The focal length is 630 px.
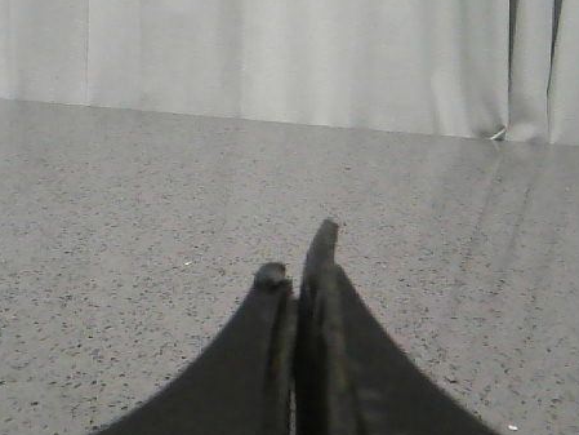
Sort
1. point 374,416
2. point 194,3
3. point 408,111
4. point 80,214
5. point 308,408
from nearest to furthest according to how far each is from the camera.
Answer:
1. point 374,416
2. point 308,408
3. point 80,214
4. point 194,3
5. point 408,111

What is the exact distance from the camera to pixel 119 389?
27.8 cm

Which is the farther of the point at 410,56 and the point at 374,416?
the point at 410,56

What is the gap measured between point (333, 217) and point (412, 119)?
0.343m

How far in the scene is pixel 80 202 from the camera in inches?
18.81

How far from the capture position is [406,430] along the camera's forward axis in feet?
0.226

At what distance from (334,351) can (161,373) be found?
0.721ft

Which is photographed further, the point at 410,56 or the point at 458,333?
the point at 410,56

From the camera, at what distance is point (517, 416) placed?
28.3cm

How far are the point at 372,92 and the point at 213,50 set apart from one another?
0.201m

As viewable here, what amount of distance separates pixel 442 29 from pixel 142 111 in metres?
0.379

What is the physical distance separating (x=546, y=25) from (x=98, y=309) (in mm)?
639

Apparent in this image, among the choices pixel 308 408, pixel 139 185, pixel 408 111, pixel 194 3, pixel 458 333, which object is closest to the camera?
pixel 308 408

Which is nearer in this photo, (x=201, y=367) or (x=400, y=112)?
(x=201, y=367)

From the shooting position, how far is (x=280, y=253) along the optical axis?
1.381 ft

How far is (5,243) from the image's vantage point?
15.81 inches

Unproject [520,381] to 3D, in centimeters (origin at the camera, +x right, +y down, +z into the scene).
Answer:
(11.0, 7.8, 30.7)

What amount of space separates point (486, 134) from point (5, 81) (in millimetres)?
593

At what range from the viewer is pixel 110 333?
1.042 feet

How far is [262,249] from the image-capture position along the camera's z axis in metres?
0.425

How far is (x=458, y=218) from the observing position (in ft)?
1.683

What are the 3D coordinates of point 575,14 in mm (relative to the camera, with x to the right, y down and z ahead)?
(345, -244, 741)

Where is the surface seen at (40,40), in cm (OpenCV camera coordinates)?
(-29.1, -20.7, 73.8)
